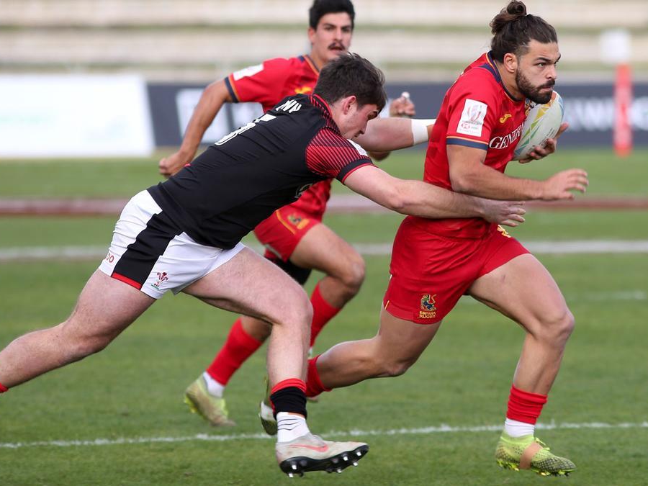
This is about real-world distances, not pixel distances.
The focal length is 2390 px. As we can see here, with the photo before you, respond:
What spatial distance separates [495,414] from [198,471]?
121 inches

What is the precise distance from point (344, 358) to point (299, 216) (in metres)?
2.82

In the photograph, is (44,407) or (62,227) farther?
(62,227)

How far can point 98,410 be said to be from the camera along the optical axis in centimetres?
1507

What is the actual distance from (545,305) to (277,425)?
5.52 ft

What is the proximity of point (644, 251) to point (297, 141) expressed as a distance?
19.0m

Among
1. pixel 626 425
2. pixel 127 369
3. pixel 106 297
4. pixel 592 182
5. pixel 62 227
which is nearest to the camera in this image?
pixel 106 297

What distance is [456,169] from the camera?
1145 centimetres

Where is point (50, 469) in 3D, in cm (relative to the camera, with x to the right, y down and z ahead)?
(-142, 118, 1244)

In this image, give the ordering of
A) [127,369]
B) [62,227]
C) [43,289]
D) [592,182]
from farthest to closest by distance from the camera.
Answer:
[592,182]
[62,227]
[43,289]
[127,369]

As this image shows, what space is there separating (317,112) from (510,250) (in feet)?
5.10

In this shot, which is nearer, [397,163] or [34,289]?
[34,289]

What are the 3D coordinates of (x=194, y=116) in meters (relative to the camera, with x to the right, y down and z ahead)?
(-0.87, -0.85, 16.09)

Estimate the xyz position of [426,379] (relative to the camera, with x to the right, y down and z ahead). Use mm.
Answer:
(726, 967, 16912)

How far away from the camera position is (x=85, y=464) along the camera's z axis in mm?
12655

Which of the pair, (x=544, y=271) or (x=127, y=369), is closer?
(x=544, y=271)

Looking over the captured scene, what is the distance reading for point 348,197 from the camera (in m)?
42.6

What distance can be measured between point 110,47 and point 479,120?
215ft

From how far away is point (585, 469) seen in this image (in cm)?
1247

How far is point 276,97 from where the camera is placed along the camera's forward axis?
1637cm

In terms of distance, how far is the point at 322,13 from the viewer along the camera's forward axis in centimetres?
1647

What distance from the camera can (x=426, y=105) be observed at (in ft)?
177

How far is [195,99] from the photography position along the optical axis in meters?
52.6
